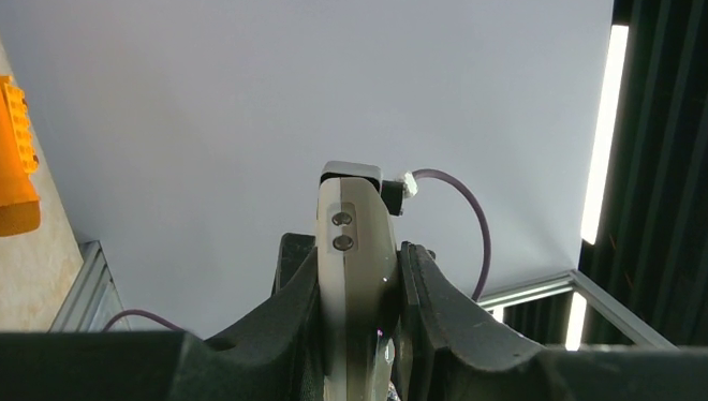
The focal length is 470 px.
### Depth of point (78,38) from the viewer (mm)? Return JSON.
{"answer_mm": 629}

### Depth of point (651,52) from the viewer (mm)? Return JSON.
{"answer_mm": 2109}

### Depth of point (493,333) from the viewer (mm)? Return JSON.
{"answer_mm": 84}

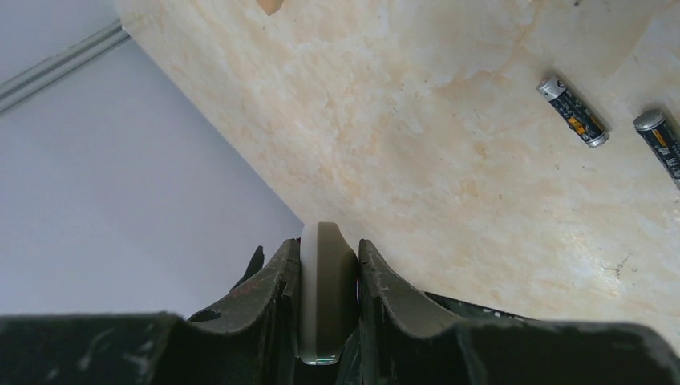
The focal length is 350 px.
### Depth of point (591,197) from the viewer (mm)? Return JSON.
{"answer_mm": 206}

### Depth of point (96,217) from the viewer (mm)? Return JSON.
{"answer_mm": 699}

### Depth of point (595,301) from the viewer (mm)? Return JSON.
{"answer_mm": 269}

